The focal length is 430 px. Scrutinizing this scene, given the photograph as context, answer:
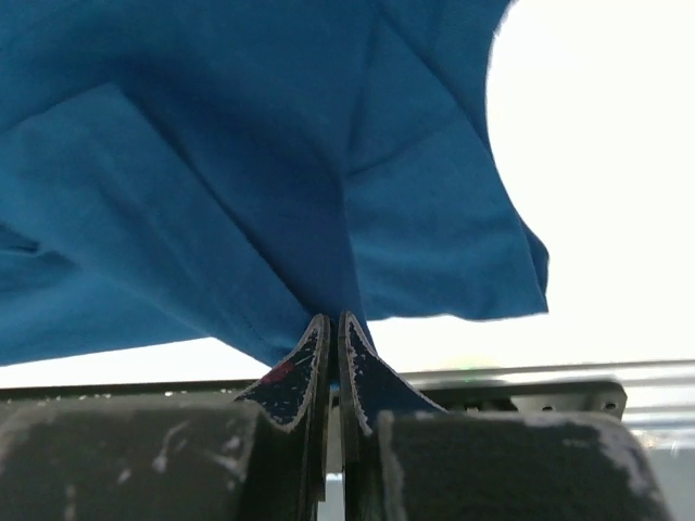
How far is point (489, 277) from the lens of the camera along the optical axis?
0.746 ft

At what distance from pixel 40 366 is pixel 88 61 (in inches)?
10.12

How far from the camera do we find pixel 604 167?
0.646 ft

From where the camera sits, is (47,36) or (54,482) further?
(47,36)

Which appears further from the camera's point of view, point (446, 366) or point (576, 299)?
point (446, 366)

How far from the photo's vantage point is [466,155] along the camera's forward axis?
0.195 meters

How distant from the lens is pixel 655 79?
17.3 centimetres

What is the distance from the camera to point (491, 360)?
0.914 feet

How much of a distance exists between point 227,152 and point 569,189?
16.2 cm

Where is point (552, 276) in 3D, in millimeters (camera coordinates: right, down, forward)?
(114, 7, 235)

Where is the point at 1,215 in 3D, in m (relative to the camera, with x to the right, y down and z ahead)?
(-0.169, -0.024, 0.205)

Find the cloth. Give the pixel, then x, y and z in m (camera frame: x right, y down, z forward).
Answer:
[250,174], at (-0.044, -0.041, 0.192)

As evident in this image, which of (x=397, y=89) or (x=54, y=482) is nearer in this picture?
(x=54, y=482)

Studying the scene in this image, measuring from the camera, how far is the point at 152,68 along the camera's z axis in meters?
0.175

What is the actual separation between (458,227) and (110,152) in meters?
0.166

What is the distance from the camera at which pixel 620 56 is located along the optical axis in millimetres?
169

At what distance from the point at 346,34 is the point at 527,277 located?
0.148m

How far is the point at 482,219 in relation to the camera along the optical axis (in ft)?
0.699
